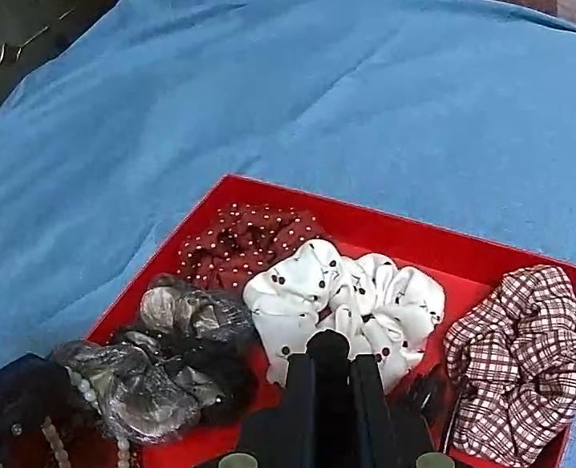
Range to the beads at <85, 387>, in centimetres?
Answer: 18.4
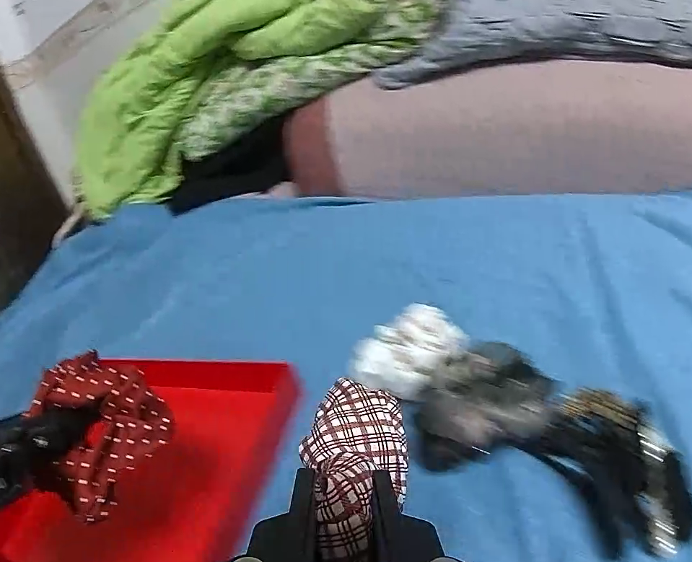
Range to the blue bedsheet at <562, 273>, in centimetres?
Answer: 38.2
